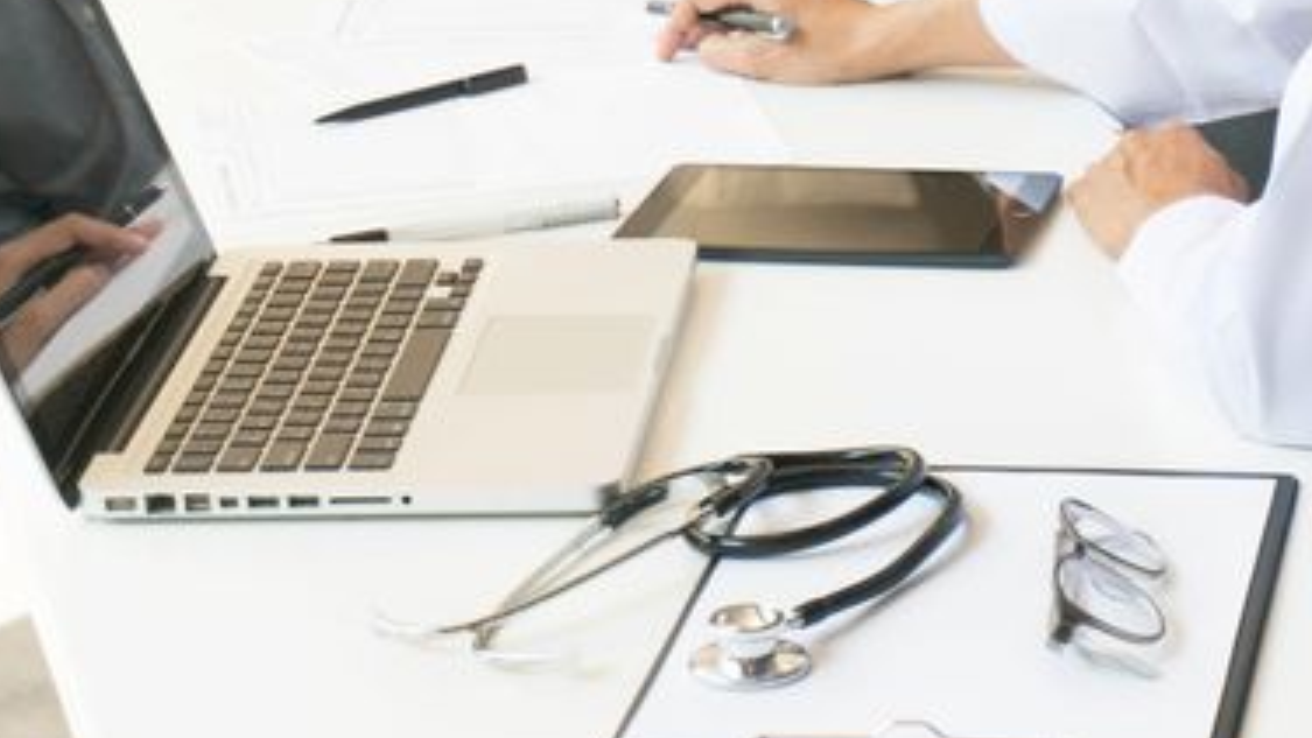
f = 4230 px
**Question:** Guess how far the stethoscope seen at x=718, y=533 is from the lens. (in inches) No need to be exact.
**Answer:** Approximately 68 in

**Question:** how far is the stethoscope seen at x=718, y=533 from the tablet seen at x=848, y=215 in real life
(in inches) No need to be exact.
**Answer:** Approximately 14 in

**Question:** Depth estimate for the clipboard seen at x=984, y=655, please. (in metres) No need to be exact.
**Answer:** Approximately 1.63 m

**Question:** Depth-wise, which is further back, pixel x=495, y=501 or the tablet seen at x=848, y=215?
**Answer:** The tablet seen at x=848, y=215

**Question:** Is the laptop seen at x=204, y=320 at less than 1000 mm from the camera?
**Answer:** No

